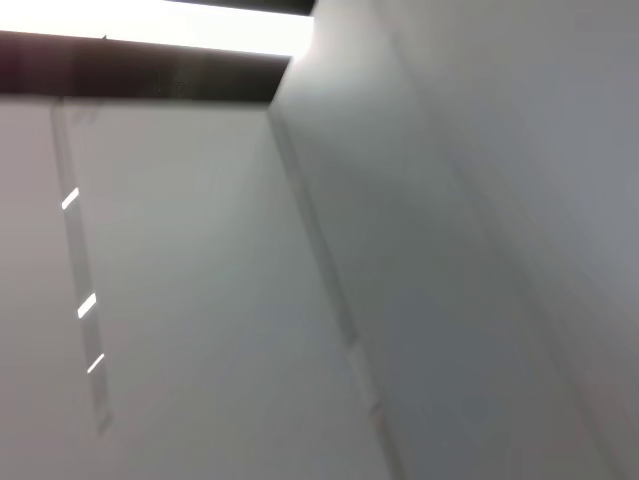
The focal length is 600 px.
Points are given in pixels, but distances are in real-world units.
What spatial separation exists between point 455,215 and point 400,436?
1.175 feet

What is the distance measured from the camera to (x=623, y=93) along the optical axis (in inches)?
20.57

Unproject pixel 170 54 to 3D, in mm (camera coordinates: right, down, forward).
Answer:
(-714, -854, 2785)

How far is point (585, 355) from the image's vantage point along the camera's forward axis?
1.934 feet

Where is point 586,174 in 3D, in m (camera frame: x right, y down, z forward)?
(0.241, -0.062, 0.564)

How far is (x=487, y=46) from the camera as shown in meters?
0.66

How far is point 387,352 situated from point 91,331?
17.14 inches

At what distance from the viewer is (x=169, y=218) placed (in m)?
1.03

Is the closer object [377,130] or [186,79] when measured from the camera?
[377,130]

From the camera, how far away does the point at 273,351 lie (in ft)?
3.21

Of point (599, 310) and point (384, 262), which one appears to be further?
point (384, 262)

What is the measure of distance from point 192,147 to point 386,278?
0.47 meters

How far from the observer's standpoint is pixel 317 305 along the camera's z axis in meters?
1.05

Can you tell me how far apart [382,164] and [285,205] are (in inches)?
12.53

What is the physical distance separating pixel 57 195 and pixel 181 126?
266 mm

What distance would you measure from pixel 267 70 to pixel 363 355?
2039 mm

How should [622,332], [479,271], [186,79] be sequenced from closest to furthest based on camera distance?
1. [622,332]
2. [479,271]
3. [186,79]

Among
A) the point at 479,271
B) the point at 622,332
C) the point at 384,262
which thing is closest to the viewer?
the point at 622,332

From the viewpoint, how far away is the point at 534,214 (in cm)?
62.5

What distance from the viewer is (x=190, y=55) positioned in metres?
2.77

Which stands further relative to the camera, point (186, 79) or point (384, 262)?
point (186, 79)

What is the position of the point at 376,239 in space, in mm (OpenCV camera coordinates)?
(75, -3, 897)

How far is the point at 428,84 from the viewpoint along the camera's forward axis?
0.76m
